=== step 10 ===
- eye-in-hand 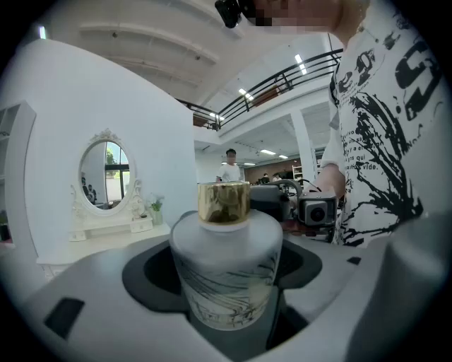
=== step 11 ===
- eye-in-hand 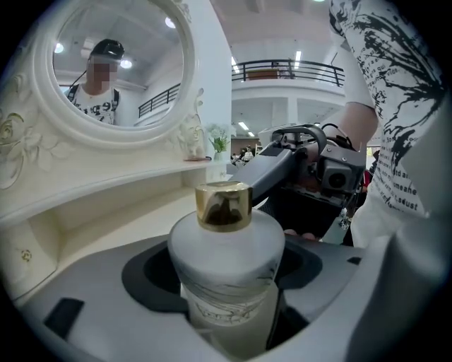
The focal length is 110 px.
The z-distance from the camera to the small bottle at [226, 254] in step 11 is sixty-three millimetres.
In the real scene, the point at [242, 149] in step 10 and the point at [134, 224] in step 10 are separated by four thousand one hundred fifty-five millimetres, point to point.
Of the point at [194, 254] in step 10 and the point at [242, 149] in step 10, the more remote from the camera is the point at [242, 149] in step 10.
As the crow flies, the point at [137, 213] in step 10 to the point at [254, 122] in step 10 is three thousand twenty-nine millimetres.
